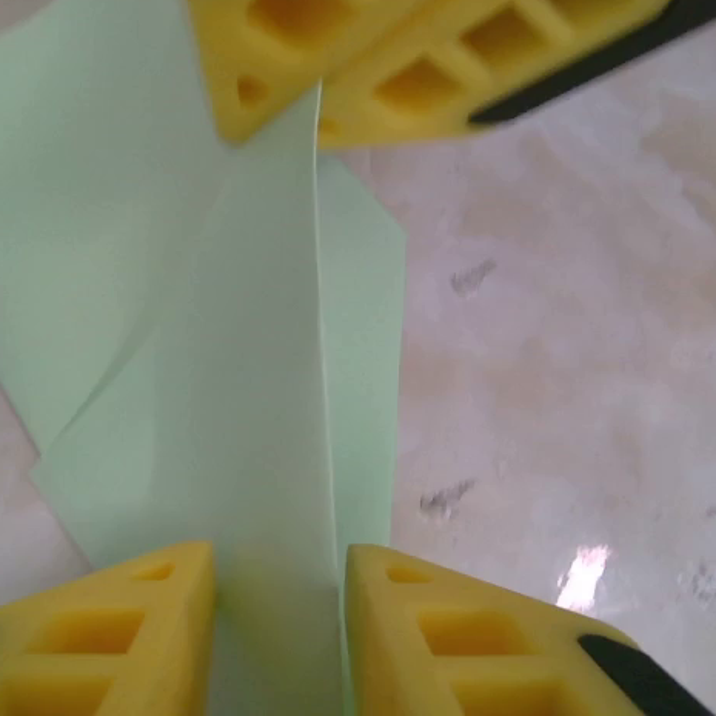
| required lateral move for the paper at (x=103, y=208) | left |
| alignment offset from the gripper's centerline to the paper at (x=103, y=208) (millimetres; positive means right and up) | -40, 41 |
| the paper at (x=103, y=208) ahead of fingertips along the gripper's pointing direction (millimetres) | 66 |
